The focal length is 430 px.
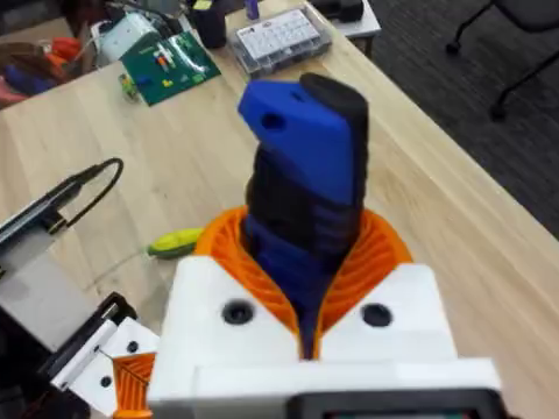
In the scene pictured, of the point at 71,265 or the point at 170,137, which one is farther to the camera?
the point at 170,137

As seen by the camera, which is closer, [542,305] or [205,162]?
[542,305]

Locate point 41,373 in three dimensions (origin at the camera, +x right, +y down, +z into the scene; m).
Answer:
(-0.224, 0.154, 0.411)

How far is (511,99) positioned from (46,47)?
175.7cm

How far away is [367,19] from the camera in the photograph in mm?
1322

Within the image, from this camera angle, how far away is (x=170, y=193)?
0.74m

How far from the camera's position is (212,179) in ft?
2.46

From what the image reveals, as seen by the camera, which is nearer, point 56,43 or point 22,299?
point 22,299

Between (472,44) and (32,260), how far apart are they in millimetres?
2159

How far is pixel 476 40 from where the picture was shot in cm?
203.1

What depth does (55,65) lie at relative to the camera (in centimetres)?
104.3

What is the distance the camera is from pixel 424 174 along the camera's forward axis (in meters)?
0.72

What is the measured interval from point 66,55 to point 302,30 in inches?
23.78

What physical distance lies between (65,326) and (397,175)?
541mm

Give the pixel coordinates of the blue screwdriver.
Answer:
(305, 151)

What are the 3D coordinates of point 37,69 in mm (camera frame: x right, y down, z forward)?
(-589, -343, 1056)

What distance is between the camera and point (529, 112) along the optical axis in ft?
5.79

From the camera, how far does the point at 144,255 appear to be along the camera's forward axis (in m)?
0.68
